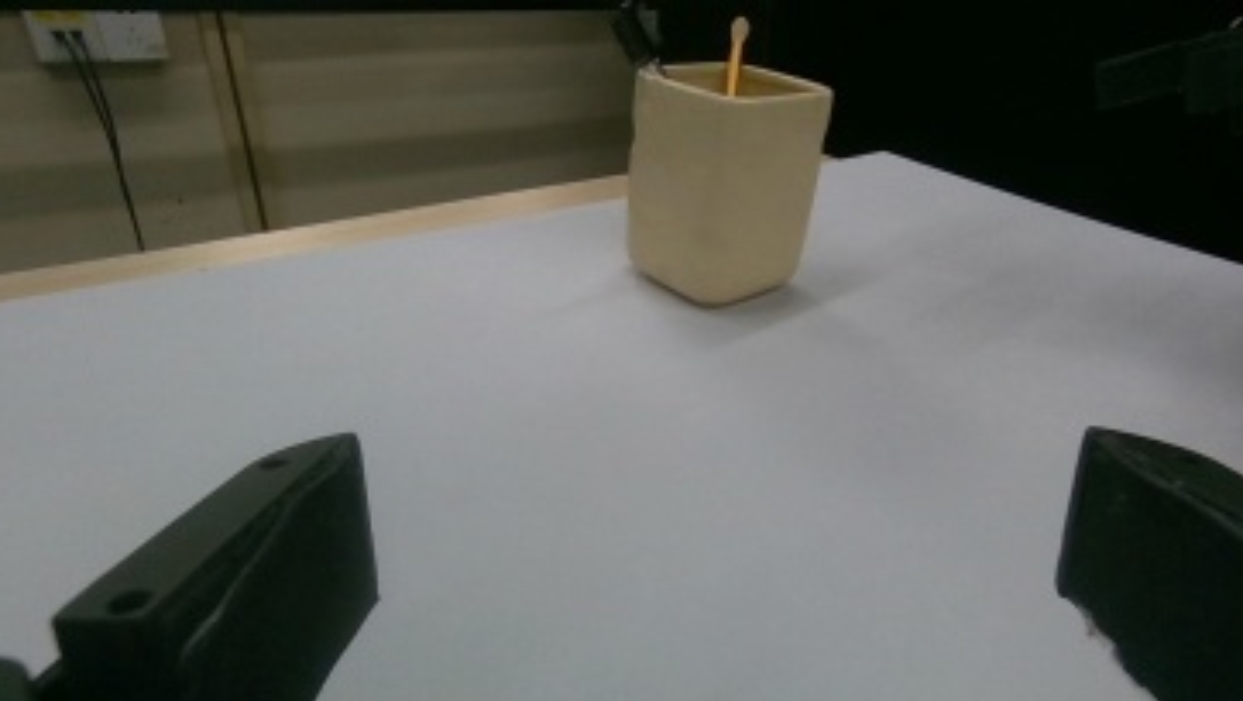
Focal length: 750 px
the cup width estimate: 3.8 in
